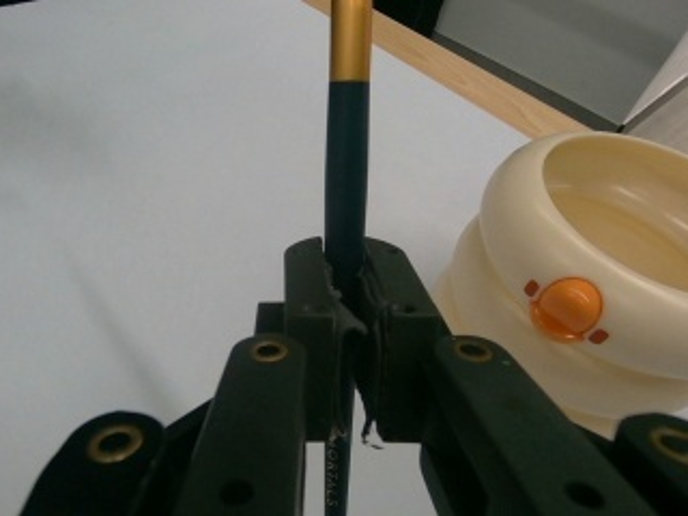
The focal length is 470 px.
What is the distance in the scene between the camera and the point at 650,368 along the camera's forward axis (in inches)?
5.84

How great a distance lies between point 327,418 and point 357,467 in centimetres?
12.6

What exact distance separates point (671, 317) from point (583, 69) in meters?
1.683

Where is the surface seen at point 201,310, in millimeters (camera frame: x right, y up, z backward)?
(-71, -26, -224)

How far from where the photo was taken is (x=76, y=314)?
21.1cm

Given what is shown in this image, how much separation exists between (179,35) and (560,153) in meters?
0.343

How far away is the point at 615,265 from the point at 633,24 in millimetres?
1615

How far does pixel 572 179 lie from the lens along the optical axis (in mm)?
205

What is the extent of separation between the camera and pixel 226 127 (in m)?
0.322

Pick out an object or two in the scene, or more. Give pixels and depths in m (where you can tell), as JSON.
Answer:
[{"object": "cream holder", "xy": [613, 276], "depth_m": 0.144}, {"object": "dark pencil", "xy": [345, 183]}]

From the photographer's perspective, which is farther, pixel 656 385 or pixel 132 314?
pixel 132 314

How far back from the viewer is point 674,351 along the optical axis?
143 mm

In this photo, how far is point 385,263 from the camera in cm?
9.6

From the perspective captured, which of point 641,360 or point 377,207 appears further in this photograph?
point 377,207

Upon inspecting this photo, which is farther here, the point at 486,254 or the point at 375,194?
the point at 375,194

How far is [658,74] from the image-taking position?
1.444 m

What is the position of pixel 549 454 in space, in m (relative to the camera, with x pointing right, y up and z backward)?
(0.023, -0.022, -0.054)

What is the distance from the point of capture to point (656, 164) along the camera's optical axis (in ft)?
0.641
